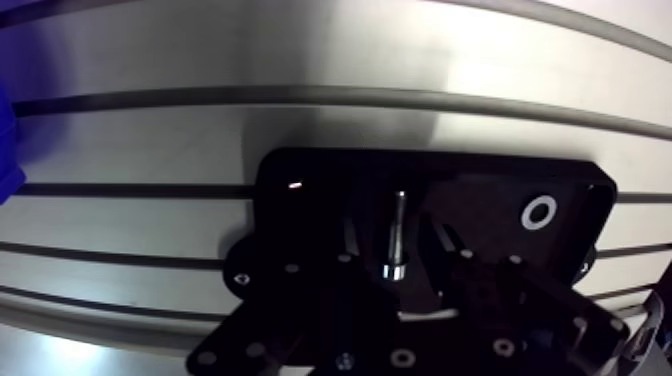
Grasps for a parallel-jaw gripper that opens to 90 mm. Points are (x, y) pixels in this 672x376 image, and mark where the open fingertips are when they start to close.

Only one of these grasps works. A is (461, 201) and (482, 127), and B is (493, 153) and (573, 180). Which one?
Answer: A

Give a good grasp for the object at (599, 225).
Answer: [[471, 196], [491, 134]]

